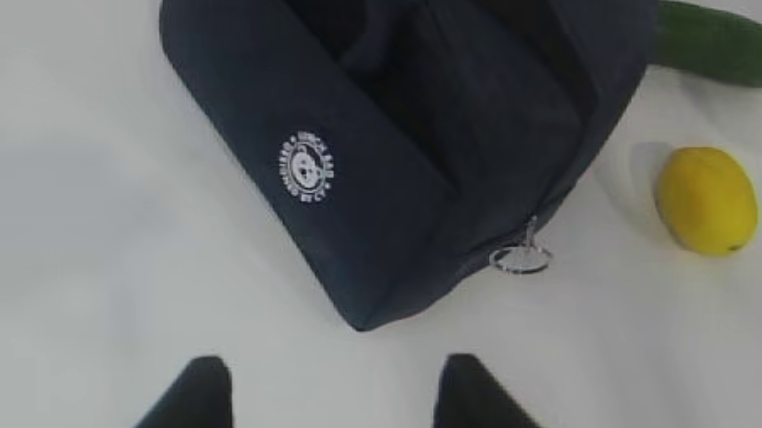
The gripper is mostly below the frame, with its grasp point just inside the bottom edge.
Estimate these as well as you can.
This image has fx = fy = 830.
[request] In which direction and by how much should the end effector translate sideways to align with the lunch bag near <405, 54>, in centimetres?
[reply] Right 2.8 centimetres
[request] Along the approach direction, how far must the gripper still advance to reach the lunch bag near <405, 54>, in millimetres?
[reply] Approximately 202 millimetres
